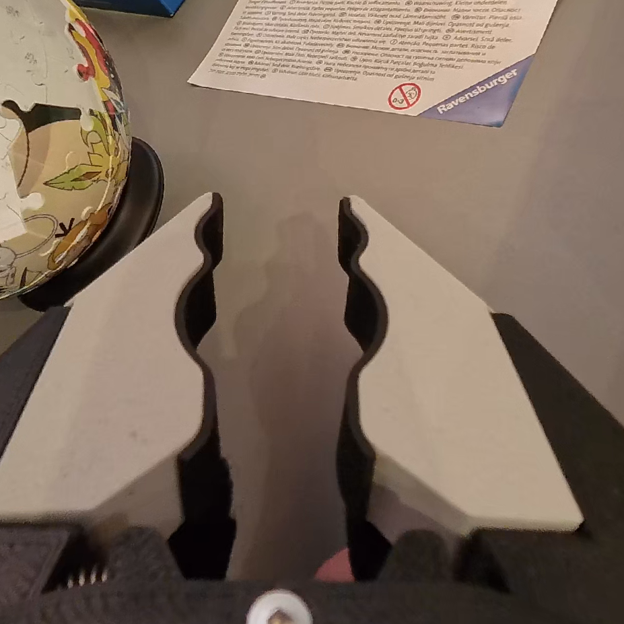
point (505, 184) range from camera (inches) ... 7
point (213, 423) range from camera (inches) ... 3
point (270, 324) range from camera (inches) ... 7
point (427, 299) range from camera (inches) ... 4
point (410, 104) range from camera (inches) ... 8
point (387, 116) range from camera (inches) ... 8
